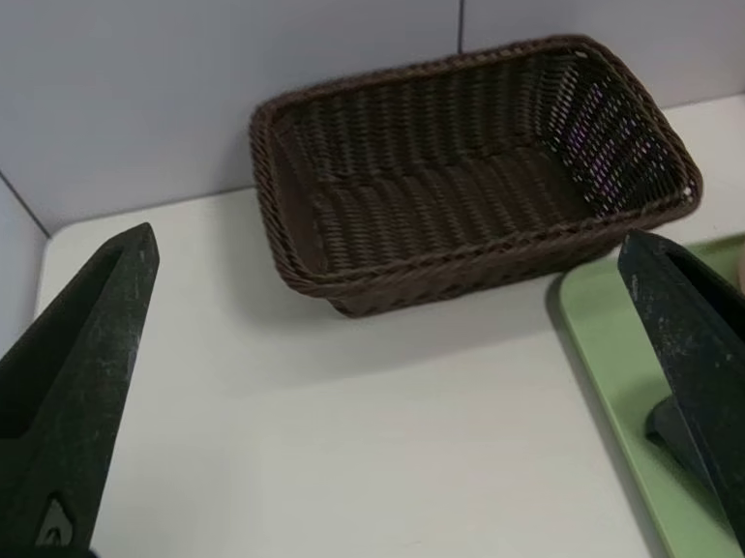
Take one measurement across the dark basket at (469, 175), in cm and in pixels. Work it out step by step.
Real size ≈ 29.8 cm
Edges: (262, 217), (671, 129)
Size in pixels = √((671 - 262)² + (217 - 129)²) = 418 px
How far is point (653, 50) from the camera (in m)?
0.545
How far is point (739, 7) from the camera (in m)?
0.524
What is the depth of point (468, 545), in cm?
39.1
